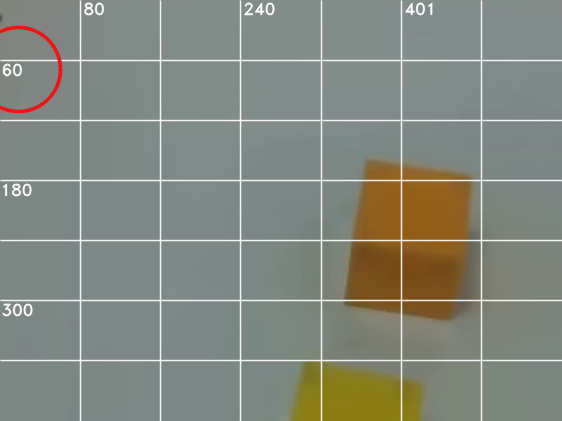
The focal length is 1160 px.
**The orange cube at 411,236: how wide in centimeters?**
4.1

